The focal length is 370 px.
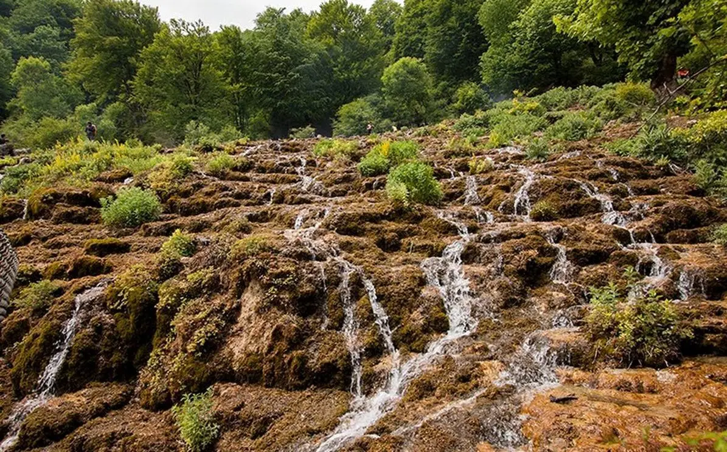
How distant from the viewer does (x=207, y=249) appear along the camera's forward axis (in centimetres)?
752

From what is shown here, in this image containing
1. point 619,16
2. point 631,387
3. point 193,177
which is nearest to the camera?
point 631,387

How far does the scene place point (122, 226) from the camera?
10227 millimetres

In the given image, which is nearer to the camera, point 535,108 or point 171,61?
point 535,108

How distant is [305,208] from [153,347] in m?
5.23

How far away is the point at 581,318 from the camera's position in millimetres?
5867

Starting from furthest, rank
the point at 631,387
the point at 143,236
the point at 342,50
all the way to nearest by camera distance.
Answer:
the point at 342,50 > the point at 143,236 > the point at 631,387

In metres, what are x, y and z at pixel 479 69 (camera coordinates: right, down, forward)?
(10.62, -14.32, 33.50)

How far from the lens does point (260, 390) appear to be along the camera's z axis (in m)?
5.51

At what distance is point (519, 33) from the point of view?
85.1ft

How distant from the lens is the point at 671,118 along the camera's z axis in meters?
13.5

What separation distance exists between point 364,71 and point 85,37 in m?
24.1

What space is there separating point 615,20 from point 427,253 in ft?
17.1

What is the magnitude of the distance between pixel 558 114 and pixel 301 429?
1950cm

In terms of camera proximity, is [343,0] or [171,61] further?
[343,0]

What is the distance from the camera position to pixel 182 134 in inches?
1014

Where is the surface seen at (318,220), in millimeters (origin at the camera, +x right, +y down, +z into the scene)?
(-1160, -149, 9445)

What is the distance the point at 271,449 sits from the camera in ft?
15.2

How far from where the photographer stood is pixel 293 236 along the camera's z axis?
26.3 ft

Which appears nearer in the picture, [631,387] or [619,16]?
[631,387]

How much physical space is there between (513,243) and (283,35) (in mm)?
34385

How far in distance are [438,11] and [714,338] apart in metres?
38.8

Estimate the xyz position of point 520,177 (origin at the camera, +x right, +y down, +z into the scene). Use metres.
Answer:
(4.83, -1.51, 11.28)
